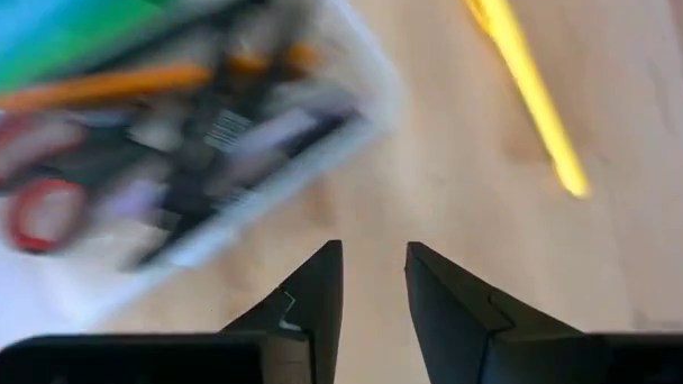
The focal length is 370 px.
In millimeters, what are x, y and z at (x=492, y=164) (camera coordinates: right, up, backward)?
(81, 15, -194)

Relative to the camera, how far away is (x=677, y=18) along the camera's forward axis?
0.189 meters

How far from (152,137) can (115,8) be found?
0.235ft

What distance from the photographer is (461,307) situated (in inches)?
2.63

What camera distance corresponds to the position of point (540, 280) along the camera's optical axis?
18.8 cm

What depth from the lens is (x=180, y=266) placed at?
20.4 cm

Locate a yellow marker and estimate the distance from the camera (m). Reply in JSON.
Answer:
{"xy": [522, 89], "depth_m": 0.191}

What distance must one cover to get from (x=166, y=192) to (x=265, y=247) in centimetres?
6.1

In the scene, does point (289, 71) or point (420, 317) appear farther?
point (289, 71)

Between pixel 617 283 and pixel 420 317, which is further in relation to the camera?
pixel 617 283

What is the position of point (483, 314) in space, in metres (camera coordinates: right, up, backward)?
(0.025, -0.021, -0.063)

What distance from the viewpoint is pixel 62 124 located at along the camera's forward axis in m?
0.196

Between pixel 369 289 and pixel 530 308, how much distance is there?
134 mm

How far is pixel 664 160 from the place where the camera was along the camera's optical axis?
186 millimetres

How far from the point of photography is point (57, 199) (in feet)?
0.693

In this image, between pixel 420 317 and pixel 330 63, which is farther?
pixel 330 63

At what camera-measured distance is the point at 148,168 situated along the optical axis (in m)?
0.198
